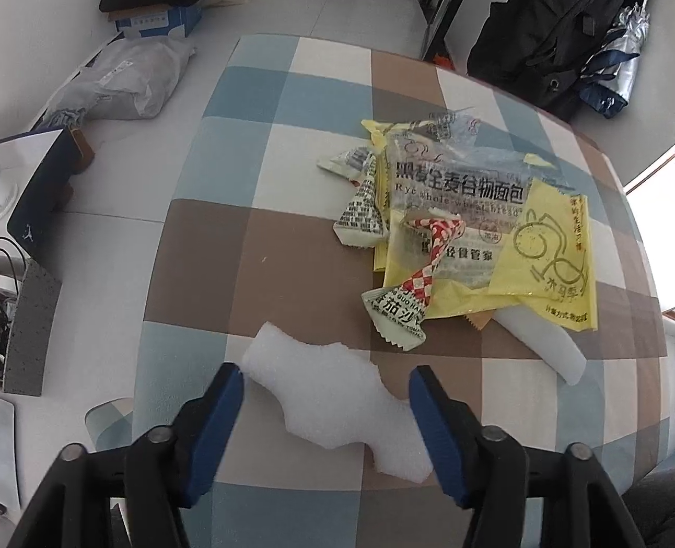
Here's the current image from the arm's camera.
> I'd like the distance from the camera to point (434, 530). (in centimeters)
It's roughly 11.4 centimeters from the lens.
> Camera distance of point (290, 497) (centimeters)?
10.9 centimeters or so.
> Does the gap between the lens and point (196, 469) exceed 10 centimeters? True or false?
False.
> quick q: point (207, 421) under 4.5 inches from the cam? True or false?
True.
